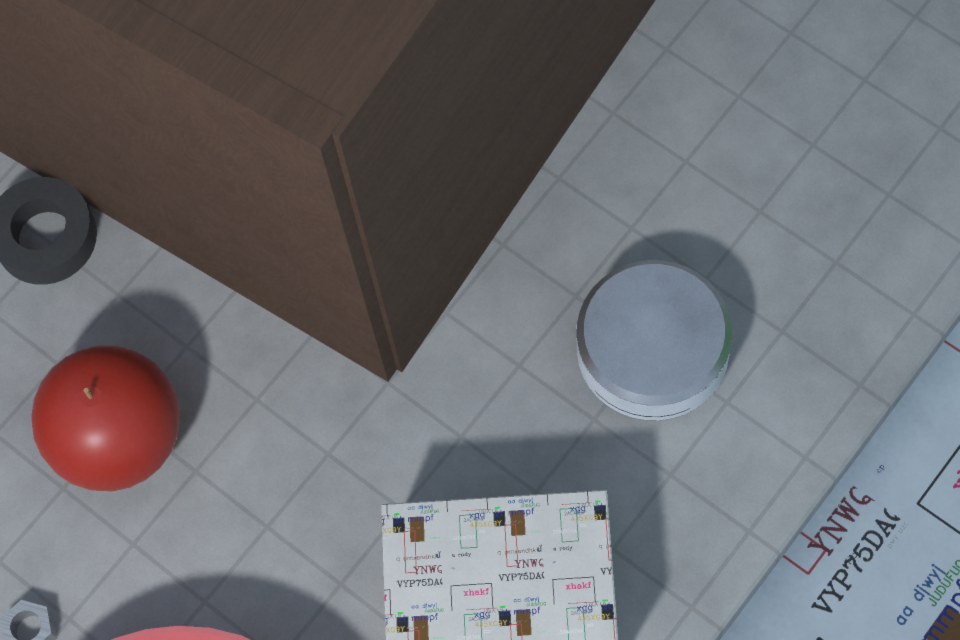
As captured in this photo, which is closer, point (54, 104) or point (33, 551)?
point (54, 104)

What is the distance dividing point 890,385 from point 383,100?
1.256 ft

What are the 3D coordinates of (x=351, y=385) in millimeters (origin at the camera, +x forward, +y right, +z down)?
(1150, -72, 37)

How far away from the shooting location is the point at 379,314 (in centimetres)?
106.8

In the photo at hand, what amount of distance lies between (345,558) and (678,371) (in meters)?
0.21

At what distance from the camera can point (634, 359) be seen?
1.11m

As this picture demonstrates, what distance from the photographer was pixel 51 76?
3.319 ft

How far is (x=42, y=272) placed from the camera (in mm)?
1166

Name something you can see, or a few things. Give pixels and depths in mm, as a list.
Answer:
- nut (25, 612): 1104 mm

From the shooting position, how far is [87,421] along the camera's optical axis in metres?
1.07

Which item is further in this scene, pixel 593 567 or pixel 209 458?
pixel 209 458

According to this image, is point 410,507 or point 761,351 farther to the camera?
point 761,351

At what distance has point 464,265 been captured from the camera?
1.15 m

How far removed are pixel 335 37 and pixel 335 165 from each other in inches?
2.19

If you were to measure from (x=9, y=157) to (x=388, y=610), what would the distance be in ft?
1.24

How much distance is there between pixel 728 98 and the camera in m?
1.20

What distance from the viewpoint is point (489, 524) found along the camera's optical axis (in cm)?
105.4

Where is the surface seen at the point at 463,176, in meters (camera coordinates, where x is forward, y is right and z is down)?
(1.062, -0.009, -0.075)
